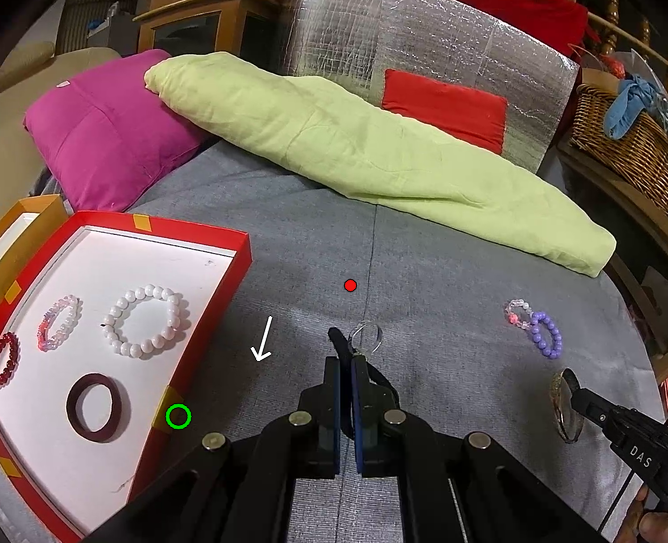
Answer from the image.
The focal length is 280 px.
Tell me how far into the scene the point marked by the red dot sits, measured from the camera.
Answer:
24.7 centimetres
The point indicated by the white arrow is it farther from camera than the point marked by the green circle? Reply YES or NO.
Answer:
YES
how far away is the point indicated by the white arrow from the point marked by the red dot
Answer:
10.7 centimetres
